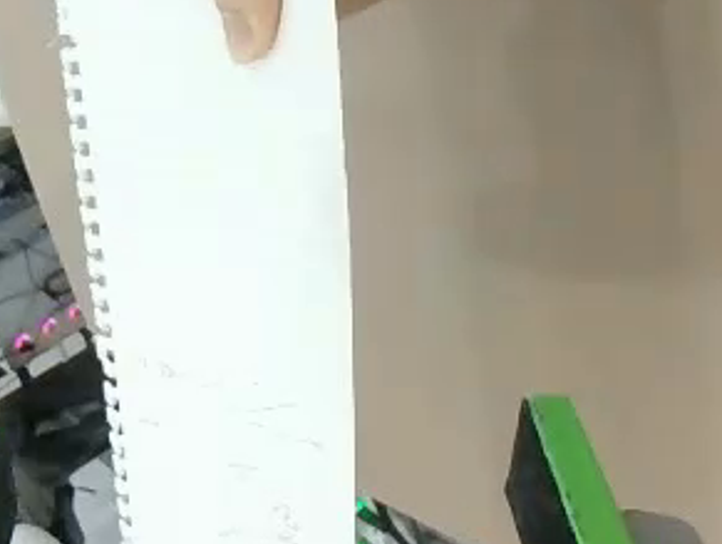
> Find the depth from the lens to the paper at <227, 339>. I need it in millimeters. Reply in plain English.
The paper at <227, 339> has a depth from the camera of 241 mm.
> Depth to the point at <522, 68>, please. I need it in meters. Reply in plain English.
The z-distance from the camera to the point at <522, 68> is 0.363 m.
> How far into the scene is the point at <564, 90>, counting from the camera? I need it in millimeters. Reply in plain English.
The point at <564, 90> lies at roughly 355 mm from the camera.
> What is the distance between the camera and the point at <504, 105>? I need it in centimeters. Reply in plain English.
The z-distance from the camera to the point at <504, 105> is 38.0 cm.
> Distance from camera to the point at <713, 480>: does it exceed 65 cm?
No
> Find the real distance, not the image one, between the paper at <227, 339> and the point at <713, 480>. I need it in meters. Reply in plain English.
Measured in 3D, the distance from the paper at <227, 339> to the point at <713, 480> is 0.269 m.
